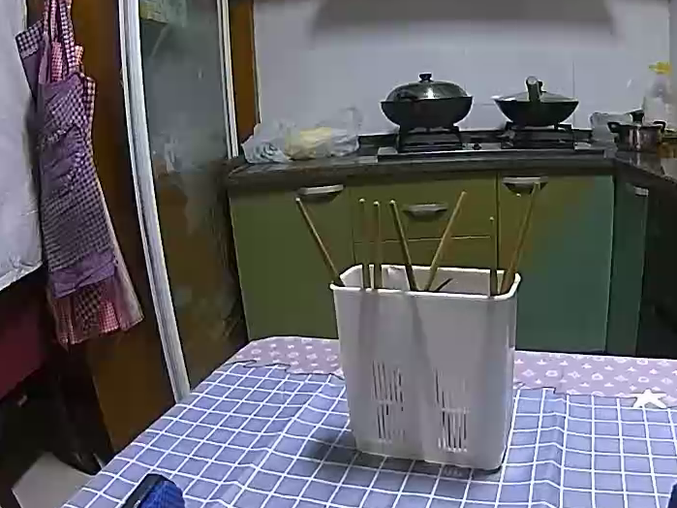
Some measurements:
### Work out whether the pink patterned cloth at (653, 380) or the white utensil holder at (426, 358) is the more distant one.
Farther: the pink patterned cloth

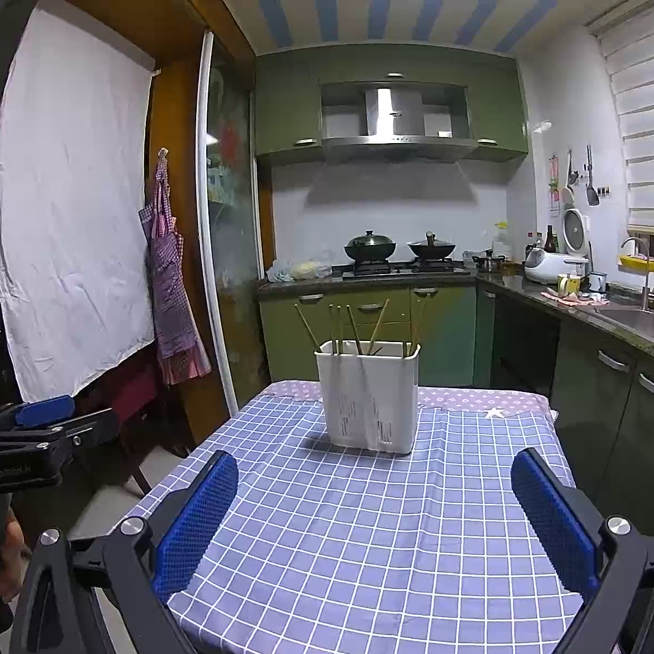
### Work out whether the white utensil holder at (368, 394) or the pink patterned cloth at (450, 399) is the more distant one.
Farther: the pink patterned cloth

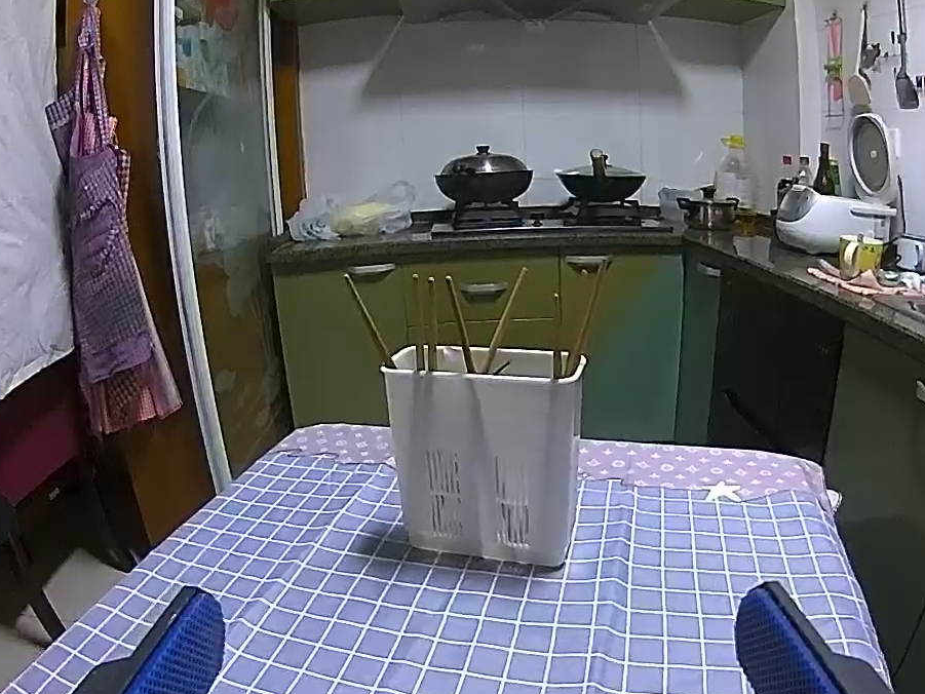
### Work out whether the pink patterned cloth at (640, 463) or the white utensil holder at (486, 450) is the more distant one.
Farther: the pink patterned cloth

